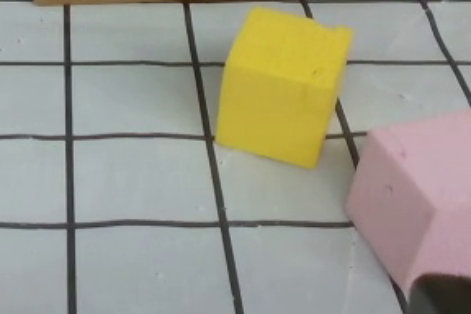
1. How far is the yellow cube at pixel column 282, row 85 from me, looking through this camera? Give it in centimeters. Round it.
31 cm.
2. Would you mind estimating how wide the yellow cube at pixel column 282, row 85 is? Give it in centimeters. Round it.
4 cm.
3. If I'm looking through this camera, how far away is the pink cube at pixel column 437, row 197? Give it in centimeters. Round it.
27 cm.
